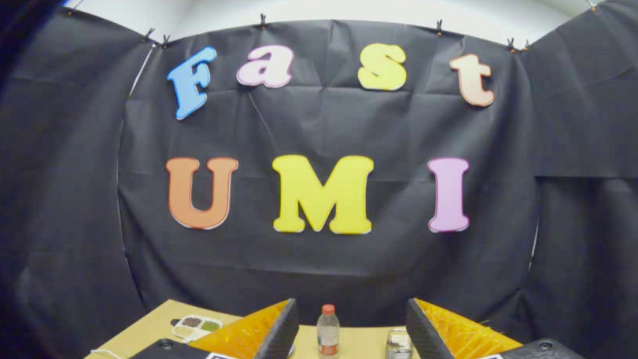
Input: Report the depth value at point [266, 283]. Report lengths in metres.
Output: Approximately 0.88 metres.
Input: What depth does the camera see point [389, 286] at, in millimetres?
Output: Approximately 846 millimetres.
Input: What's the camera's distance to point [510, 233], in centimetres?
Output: Approximately 76 centimetres.
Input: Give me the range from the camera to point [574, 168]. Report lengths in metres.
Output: Approximately 0.53 metres.
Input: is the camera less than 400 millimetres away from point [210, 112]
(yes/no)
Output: No.
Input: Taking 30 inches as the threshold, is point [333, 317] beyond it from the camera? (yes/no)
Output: No.
